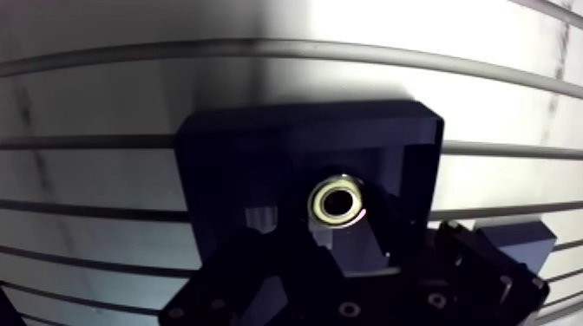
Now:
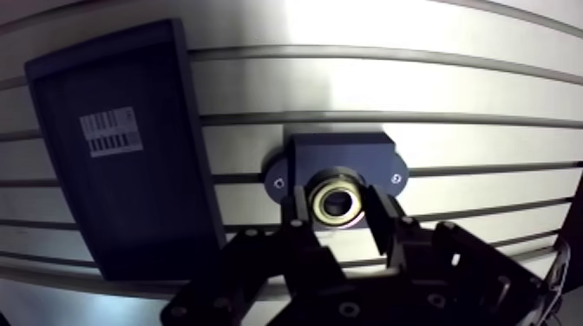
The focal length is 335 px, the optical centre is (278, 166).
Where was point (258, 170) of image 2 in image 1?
hidden
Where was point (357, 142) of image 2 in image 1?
[533, 238]
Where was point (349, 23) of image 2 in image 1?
[551, 126]
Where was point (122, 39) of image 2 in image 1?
[371, 130]
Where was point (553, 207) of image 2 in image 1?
out of view
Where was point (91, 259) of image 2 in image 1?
out of view
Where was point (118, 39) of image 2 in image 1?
[364, 129]
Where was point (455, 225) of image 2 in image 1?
on the gripper
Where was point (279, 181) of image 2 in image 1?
hidden
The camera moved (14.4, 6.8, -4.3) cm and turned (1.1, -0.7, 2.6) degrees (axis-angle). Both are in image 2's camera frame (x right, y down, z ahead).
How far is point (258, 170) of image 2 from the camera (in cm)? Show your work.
Match in image 1: hidden, so can't triangulate
Estimated depth ~ 26.6 cm
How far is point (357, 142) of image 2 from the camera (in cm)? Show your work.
Match in image 1: (533, 238)
Lens distortion: too large to triangulate
Estimated depth ~ 23.6 cm
